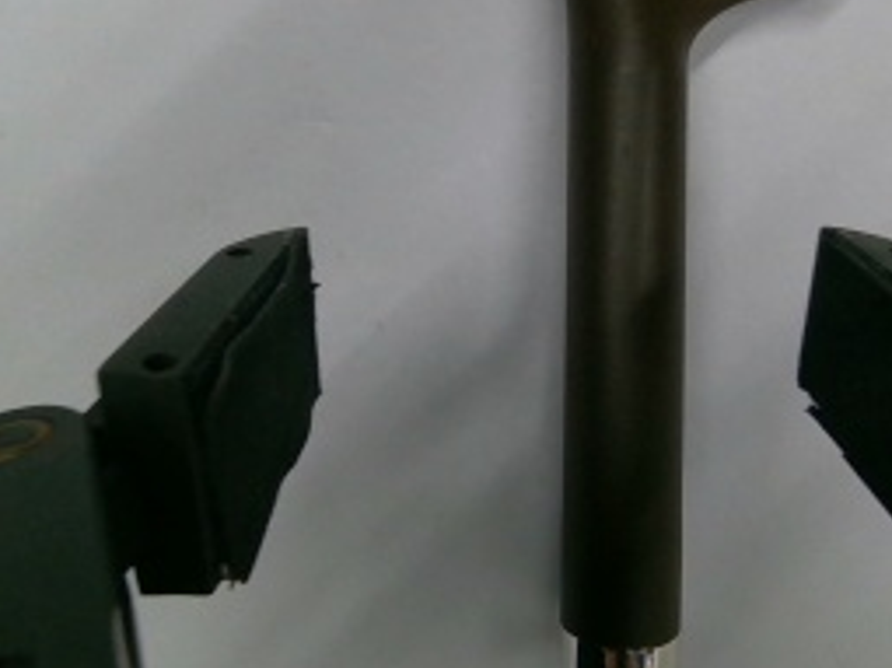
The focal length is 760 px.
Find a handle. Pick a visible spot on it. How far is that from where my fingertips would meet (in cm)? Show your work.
Where the fingertips would meet: pixel (581, 293), depth ≈ 11.2 cm
Handle: pixel (624, 201), depth ≈ 11.8 cm
Forward = object depth - fingertip depth = 11.8 - 11.2 = 0.6 cm
Right of the fingertips ≈ 0.7 cm
Down from the fingertips ≈ -1.4 cm
Total distance = √(forward² + right² + down²) = √(0.6² + 0.7² + (-1.4)²) = 1.7 cm
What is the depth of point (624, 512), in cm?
11.7
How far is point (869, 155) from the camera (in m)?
0.132
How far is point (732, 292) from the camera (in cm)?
13.3
